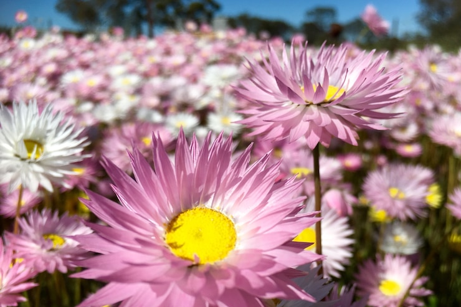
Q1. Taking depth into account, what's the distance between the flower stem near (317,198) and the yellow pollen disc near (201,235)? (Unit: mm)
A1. 40 mm

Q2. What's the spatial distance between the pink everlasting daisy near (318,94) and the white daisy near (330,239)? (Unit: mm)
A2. 73 mm

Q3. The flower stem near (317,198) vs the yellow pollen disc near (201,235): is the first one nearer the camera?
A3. no

